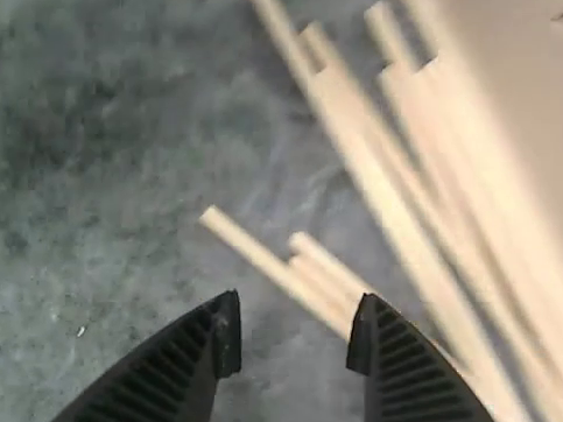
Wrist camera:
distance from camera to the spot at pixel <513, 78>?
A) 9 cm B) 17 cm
B)

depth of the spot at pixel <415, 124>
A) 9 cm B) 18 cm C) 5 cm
B)

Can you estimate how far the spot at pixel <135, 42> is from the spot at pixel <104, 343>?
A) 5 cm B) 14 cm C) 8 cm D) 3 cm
C)

